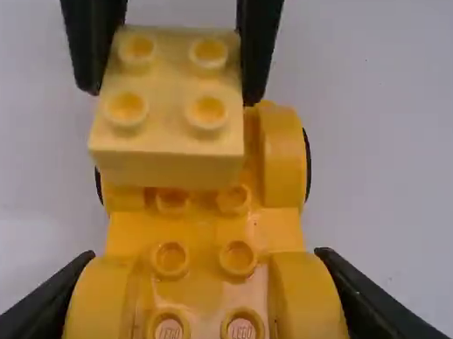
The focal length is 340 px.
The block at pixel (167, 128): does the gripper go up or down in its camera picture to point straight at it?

up

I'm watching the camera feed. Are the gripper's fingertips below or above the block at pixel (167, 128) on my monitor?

below

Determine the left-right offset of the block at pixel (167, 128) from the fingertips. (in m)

left by 0.009 m

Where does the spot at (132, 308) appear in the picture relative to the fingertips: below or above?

below

